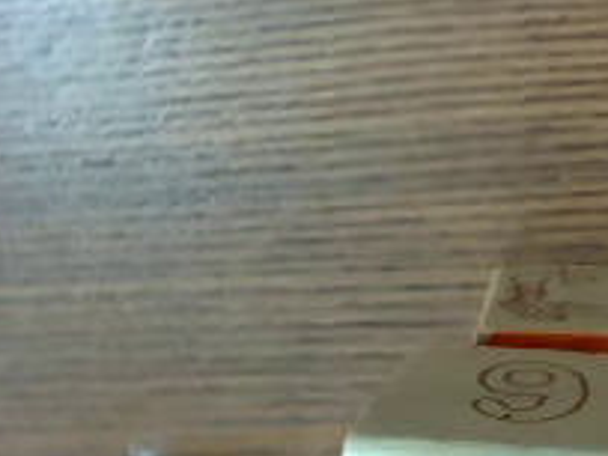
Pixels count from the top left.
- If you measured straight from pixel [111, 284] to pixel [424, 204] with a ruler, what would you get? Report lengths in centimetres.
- approximately 5.3 centimeters
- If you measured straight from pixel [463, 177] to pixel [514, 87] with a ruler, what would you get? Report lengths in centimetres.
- approximately 1.6 centimeters
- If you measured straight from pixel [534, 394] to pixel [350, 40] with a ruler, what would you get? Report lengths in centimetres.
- approximately 6.8 centimeters
